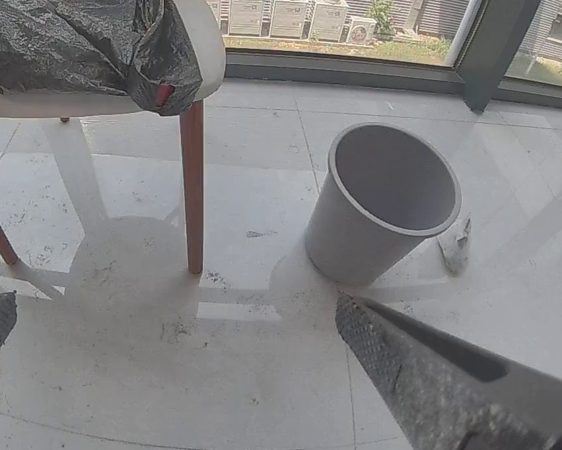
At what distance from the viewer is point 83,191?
26.20 inches

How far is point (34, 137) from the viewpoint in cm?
70.1

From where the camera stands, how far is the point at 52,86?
0.232m

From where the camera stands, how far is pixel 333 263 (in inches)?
25.60

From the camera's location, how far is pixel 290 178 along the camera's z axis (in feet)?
2.687

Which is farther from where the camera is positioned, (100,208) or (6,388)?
(100,208)

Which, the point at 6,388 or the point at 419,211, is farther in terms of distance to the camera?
the point at 419,211

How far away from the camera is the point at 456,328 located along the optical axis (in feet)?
2.318

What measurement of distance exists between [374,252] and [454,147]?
2.054 feet

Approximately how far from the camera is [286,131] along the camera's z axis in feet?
2.936

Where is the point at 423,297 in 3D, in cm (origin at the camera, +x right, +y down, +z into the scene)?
(29.1, 15.2, 72.8)

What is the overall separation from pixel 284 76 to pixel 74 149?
2.100 ft

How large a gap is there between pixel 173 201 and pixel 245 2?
0.604 meters

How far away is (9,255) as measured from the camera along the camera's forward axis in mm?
514

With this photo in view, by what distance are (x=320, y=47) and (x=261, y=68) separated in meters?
0.216

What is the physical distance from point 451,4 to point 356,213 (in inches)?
35.40

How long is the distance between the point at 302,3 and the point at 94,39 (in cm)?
82.8

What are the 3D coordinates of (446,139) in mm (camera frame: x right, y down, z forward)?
(504, -227, 1016)

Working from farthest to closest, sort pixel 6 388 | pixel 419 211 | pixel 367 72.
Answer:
pixel 367 72 → pixel 419 211 → pixel 6 388

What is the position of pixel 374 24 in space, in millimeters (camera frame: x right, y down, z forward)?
(321, -585, 967)

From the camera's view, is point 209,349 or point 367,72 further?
point 367,72

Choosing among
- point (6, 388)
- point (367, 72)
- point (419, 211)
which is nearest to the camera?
point (6, 388)

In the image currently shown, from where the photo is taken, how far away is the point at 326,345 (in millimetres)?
637
